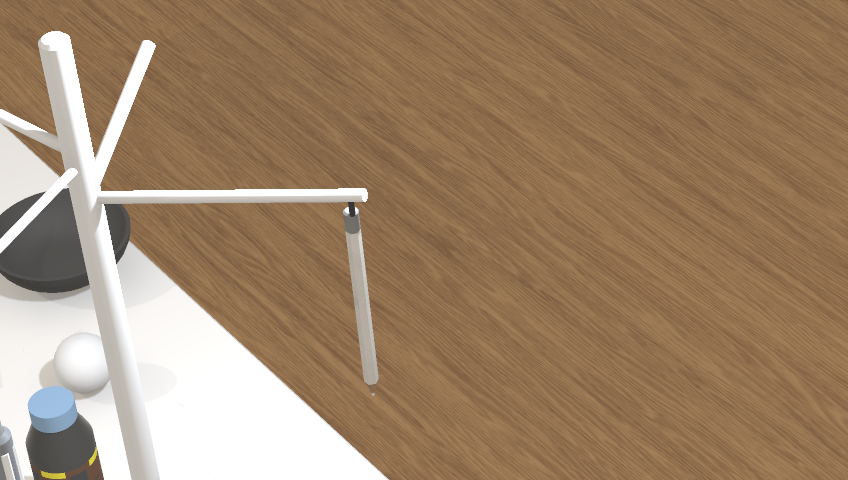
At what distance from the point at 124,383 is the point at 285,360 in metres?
1.422

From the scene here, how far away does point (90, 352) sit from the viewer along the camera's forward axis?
5.641 ft

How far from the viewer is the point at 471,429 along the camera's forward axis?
8.849ft

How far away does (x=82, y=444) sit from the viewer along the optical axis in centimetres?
159.5

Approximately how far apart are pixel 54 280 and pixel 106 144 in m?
0.488

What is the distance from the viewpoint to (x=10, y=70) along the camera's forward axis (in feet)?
10.788

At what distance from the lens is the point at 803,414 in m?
2.676

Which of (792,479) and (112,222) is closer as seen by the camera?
(112,222)

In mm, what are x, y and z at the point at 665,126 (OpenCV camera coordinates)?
(302, -142, 3086)

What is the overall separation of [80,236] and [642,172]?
1759 mm

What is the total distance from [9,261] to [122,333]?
50.4 cm

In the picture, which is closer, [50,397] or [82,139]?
[82,139]

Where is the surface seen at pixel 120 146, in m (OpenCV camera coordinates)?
(-0.386, -0.119, 3.141)

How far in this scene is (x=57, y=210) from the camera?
187.8 centimetres

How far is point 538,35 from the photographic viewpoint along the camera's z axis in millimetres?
3258

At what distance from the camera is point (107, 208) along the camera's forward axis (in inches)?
73.48

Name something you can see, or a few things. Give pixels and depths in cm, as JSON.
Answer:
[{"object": "bottle", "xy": [60, 438], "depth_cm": 158.6}, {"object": "bowl", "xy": [54, 244], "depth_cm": 187.0}]

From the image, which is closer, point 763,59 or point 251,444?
point 251,444
